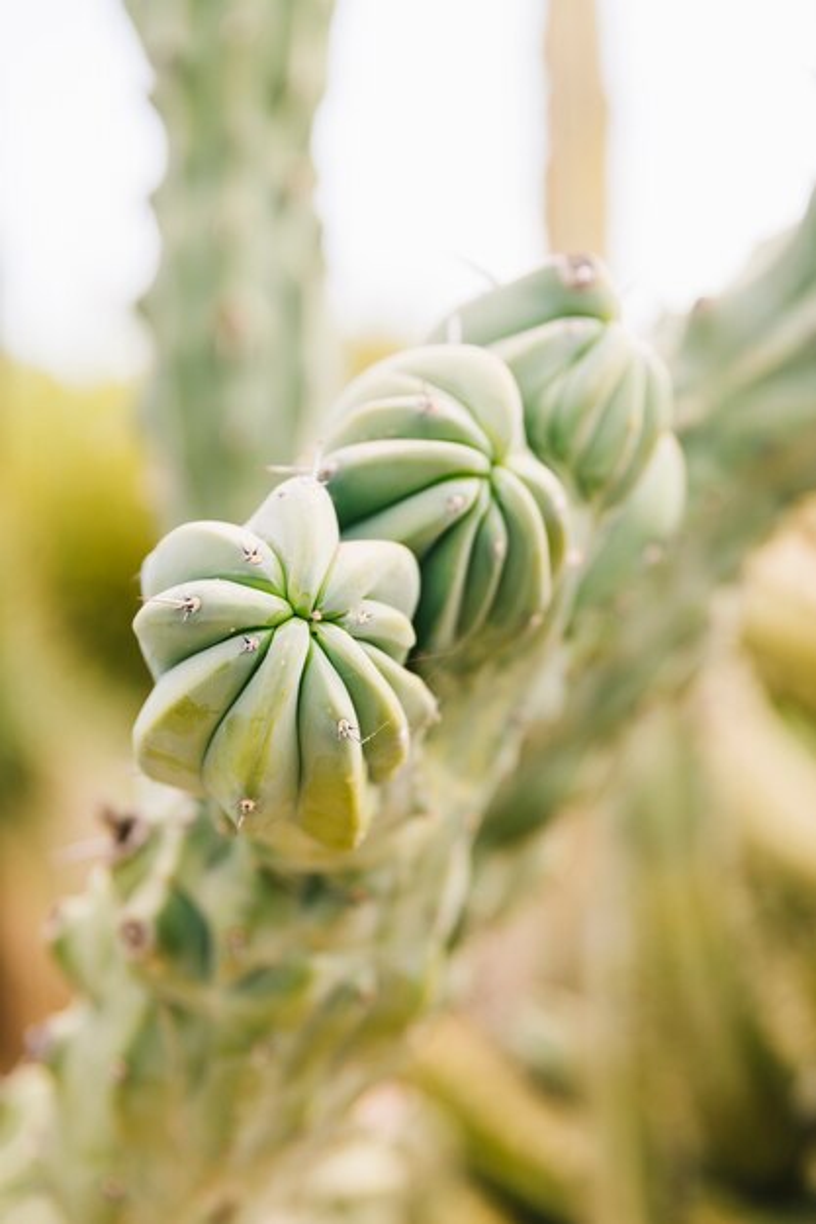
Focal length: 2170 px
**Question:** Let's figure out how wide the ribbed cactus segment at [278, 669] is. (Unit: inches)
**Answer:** Just about 1.7 in.

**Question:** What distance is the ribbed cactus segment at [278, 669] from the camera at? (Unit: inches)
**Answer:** I'd say 14.5 in.

